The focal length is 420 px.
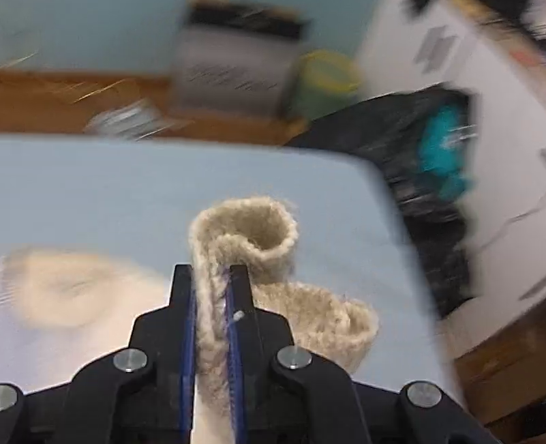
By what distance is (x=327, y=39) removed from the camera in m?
1.70

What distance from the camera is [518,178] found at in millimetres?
1047

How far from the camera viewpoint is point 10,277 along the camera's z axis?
18.27 inches

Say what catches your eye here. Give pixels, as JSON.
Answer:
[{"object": "sleeve cuff", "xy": [248, 236]}]

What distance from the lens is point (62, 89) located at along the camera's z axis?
1525 millimetres

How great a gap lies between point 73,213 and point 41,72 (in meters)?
1.33

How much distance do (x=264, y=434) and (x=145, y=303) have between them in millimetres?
470

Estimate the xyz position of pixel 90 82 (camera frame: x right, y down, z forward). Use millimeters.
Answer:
(-771, -587, 1593)

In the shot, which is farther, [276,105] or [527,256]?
[276,105]

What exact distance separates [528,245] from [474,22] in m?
0.70

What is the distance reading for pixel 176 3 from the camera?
55.89 inches

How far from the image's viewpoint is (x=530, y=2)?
1.13m

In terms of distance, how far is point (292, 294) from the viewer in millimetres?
148

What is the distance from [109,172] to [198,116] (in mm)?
1100

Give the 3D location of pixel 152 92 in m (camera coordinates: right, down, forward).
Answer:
(-0.504, -0.545, 1.659)

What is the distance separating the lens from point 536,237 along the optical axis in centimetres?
99.2

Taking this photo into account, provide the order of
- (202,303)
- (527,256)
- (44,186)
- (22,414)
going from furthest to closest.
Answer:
1. (527,256)
2. (44,186)
3. (202,303)
4. (22,414)

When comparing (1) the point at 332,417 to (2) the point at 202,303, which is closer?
(1) the point at 332,417
